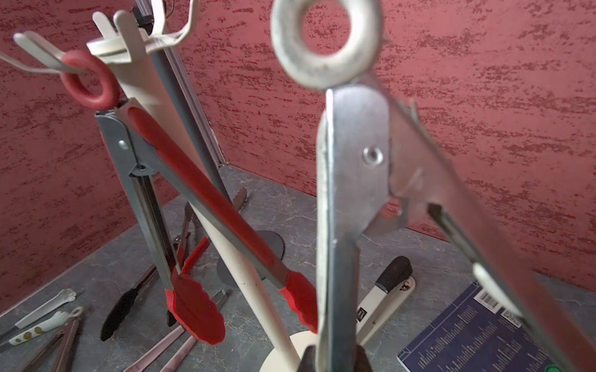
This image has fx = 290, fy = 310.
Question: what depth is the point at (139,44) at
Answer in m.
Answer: 0.149 m

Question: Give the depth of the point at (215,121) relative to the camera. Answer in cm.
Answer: 90.8 cm

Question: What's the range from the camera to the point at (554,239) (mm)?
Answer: 362 mm

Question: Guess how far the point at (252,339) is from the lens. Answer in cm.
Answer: 45.6 cm

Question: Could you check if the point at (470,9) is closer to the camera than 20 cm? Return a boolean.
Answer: False

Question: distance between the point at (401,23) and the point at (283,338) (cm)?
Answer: 38.8 cm

